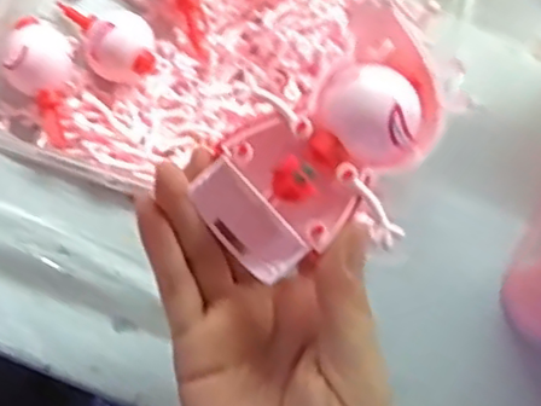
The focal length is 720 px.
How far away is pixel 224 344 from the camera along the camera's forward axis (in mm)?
274

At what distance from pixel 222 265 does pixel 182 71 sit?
5.16 inches

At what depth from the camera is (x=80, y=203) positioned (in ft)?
1.126

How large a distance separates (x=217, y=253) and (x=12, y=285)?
0.116 meters

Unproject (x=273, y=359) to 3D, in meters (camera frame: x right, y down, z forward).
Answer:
(0.000, 0.058, 0.278)

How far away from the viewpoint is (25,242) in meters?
0.334

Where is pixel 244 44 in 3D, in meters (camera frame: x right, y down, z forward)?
(-0.015, -0.082, 0.374)

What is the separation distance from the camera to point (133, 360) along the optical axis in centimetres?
33.4

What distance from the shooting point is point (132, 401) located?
0.329m

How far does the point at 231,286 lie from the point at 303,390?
0.046 m

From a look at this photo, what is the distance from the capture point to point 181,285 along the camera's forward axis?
268 mm

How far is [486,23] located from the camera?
42.9 centimetres

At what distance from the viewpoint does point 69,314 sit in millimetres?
332

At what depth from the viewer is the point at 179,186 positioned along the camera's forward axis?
0.250 metres

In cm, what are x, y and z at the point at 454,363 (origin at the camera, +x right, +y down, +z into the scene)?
(8.6, 7.8, 38.2)

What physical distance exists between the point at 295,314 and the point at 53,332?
12.1cm

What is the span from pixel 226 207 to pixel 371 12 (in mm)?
88
